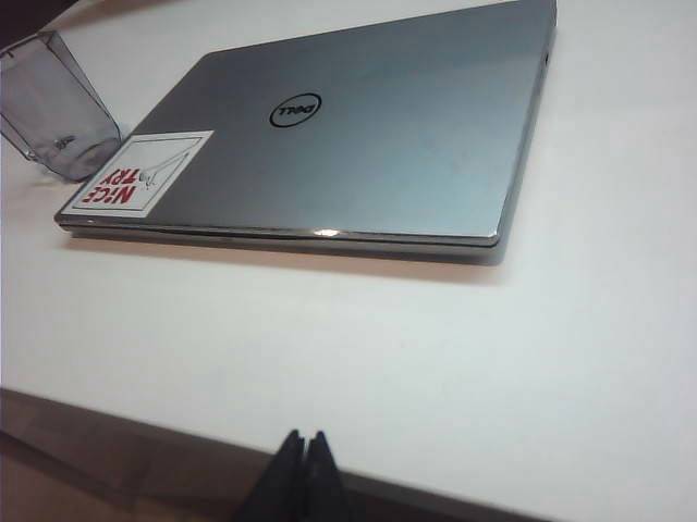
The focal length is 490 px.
Would you need to slide right to line up with the white sticker? Return a boolean. false
What lateral offset separates the Dell logo at (x=294, y=111) from the gripper's fingertips? Use millimetres. left: 40 mm
aligned with the laptop within 42 mm? Return a boolean. true
how far ahead of the gripper tips is the Dell logo at (x=294, y=111) along its axis
Use millimetres. 295 mm
